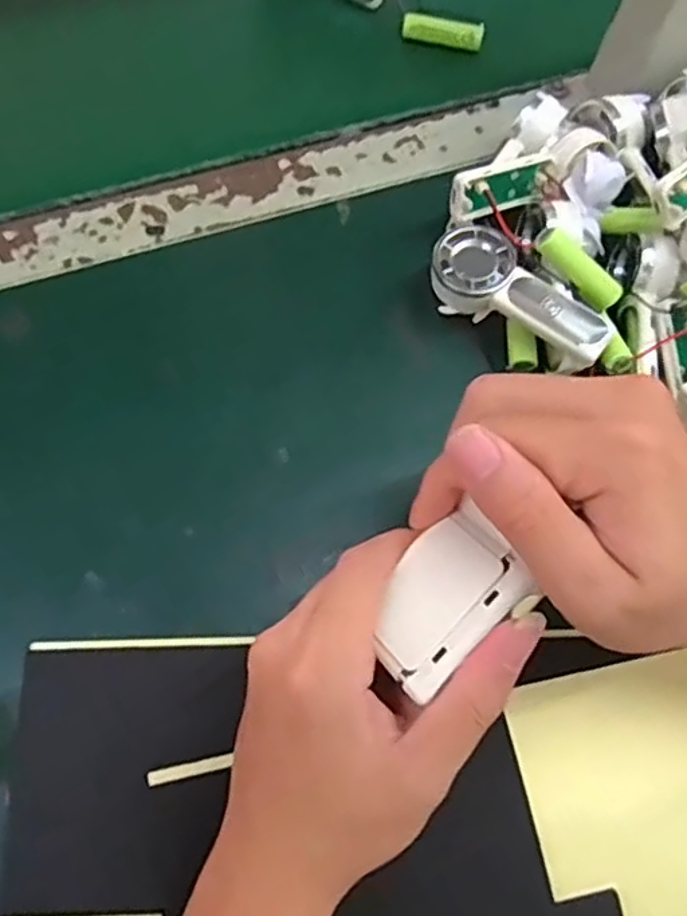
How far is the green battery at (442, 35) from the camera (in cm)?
47.5
